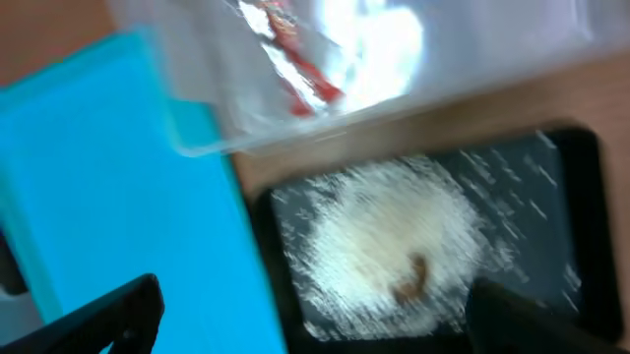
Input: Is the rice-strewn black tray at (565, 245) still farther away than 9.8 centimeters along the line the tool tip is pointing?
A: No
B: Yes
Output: B
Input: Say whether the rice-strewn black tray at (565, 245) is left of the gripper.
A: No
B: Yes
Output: A
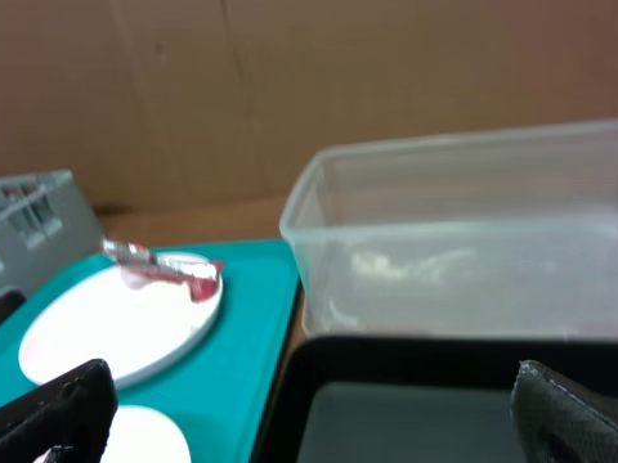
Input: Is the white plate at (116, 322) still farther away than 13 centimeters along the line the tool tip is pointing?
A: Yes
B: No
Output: A
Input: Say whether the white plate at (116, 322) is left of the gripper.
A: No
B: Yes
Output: B
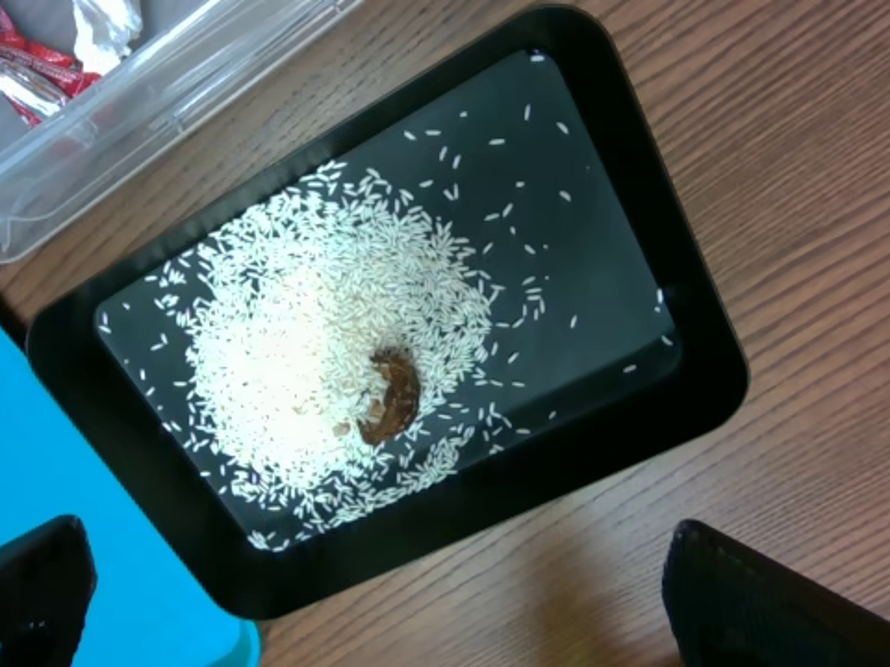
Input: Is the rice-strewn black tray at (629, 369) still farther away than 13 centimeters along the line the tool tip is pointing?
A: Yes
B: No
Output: A
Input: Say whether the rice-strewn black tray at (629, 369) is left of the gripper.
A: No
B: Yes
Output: A
